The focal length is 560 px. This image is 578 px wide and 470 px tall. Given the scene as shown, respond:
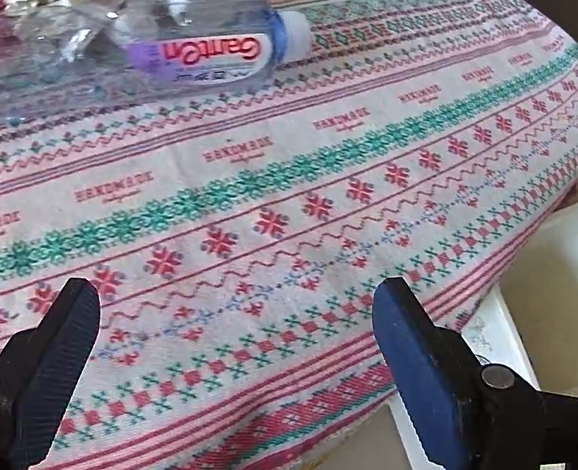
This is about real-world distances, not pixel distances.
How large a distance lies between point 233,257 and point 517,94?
274 millimetres

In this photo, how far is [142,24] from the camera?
0.682 ft

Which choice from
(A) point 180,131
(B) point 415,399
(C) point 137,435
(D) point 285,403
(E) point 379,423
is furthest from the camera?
(E) point 379,423

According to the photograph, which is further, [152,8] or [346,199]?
[346,199]

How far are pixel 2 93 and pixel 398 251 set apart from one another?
0.749 feet

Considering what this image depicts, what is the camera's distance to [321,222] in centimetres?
24.2

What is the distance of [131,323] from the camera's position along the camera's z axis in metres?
0.193

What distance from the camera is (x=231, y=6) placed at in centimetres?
22.7

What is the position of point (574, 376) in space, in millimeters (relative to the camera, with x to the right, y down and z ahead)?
(337, 177, 454)

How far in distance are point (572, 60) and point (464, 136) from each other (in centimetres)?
20.3

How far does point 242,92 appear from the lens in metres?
0.276

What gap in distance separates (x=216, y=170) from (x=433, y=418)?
0.632ft

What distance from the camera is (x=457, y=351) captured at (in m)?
0.080

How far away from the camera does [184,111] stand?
0.850 ft

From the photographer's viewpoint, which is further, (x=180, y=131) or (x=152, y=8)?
(x=180, y=131)

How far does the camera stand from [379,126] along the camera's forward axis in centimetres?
28.5

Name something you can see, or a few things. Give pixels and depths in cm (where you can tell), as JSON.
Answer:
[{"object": "clear bottle", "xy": [103, 58]}, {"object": "tabletop", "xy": [253, 185], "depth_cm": 24.3}]

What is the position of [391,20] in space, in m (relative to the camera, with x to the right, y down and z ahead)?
(0.088, -0.173, 0.347)
